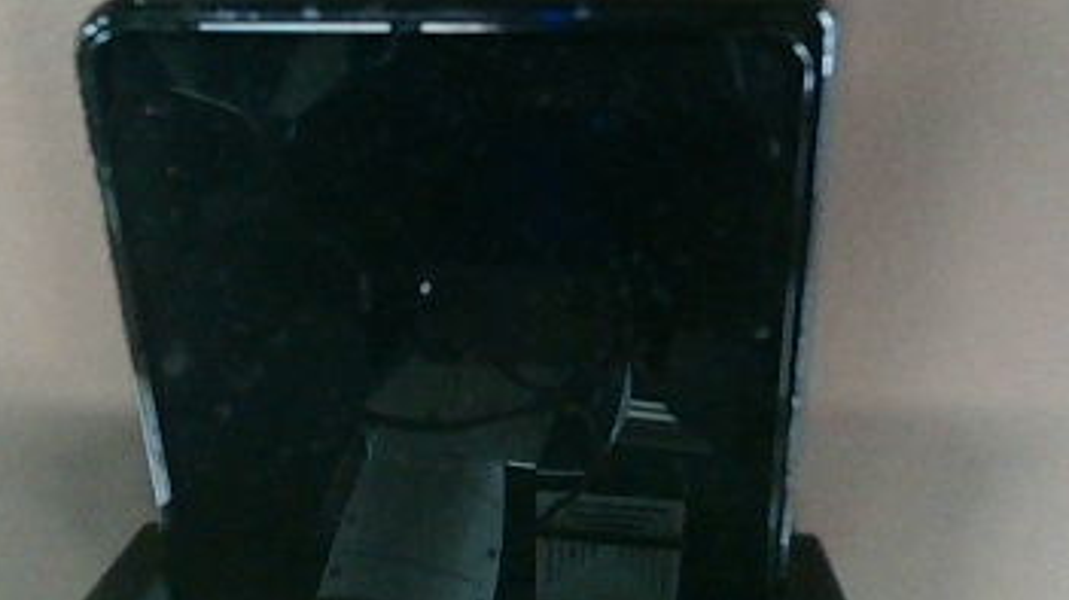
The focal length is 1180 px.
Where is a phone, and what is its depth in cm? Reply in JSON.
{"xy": [461, 232], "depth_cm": 11.9}
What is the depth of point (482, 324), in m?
0.12
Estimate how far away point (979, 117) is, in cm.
12.4
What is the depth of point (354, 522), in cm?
13.3
